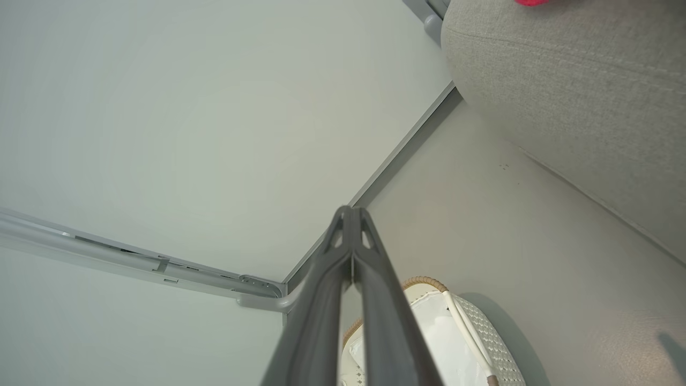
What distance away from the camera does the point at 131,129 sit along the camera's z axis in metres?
0.59

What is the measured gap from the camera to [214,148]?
66.3 centimetres

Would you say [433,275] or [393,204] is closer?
[433,275]

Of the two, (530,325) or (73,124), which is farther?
(73,124)

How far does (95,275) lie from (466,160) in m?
0.97

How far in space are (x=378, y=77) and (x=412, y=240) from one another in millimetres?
415

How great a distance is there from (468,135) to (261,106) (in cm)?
51.6

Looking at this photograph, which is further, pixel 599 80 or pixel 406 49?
pixel 406 49

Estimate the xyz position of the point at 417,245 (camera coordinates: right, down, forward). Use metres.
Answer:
(0.187, 0.134, 0.653)

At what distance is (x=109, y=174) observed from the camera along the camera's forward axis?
642mm

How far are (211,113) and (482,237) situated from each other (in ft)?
2.15

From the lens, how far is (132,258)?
2.431 feet

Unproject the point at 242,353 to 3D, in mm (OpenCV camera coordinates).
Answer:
(-279, 450, 725)

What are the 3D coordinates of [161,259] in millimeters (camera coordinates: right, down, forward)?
(-568, 214, 816)

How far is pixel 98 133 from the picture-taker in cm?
58.1

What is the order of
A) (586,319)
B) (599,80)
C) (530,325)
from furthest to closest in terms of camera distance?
(530,325) > (586,319) > (599,80)

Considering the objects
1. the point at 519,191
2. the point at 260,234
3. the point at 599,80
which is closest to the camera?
the point at 599,80

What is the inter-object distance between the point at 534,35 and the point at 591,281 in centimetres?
36.2

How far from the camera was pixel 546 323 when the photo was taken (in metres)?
0.39

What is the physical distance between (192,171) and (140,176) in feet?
0.41

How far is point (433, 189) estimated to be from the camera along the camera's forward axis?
68.6 centimetres

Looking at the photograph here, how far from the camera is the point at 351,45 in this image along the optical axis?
586 millimetres

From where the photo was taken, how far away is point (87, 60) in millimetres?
497
